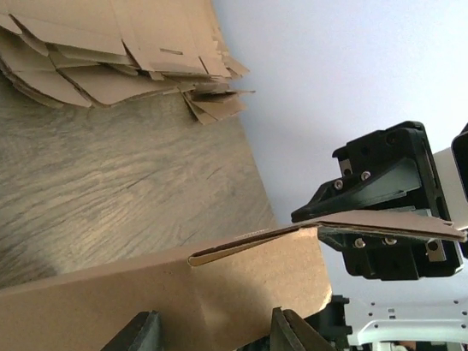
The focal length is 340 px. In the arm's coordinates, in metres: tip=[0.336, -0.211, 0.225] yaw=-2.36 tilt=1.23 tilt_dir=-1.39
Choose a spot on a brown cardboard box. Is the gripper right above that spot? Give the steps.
Brown cardboard box: pixel (12, 342)
Spot straight below the gripper: (38, 343)
Error right in the image ~ -0.001 m
Error up in the image ~ 0.001 m
Image right, in the arm's axes = (cos(yaw), sin(yaw)) = (cos(-2.36), sin(-2.36)) = (-0.710, -0.704)
Image up, in the arm's axes = (-sin(yaw), cos(yaw)) = (0.704, -0.710)
Move = error right * image right + error up * image up = -0.001 * (-0.710, -0.704) + 0.001 * (0.704, -0.710) = (0.001, 0.000) m
Goal = tip + move = (0.336, -0.211) + (0.001, 0.000) = (0.337, -0.211) m
Length of the move = sqrt(0.001**2 + 0.000**2) = 0.001 m
Lined up (within 0.02 m)? 0.001 < 0.02, so yes
